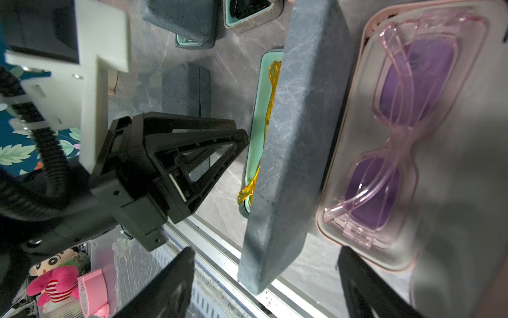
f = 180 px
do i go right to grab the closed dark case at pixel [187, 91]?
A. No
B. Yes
A

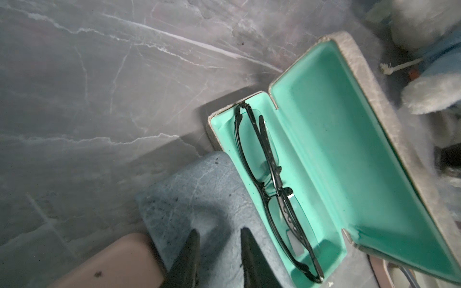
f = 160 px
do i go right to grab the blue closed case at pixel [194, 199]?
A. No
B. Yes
A

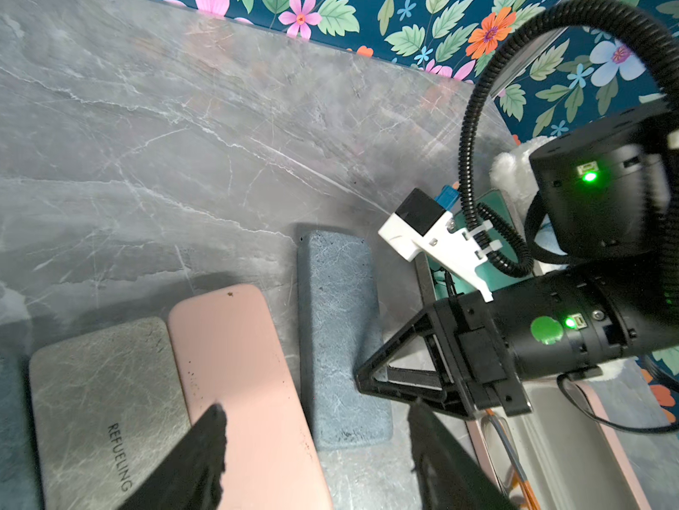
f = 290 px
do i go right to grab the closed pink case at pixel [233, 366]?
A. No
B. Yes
A

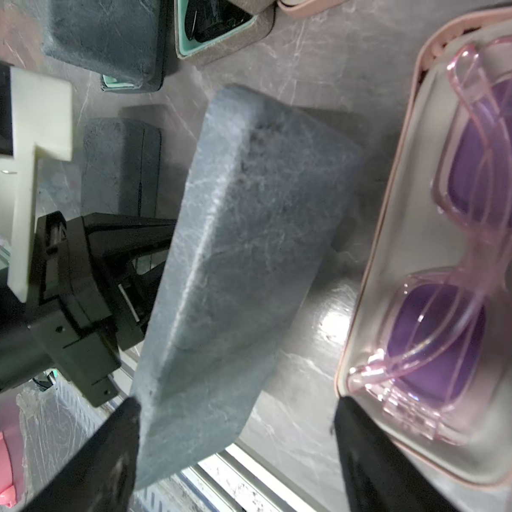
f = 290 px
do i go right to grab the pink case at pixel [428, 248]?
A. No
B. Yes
B

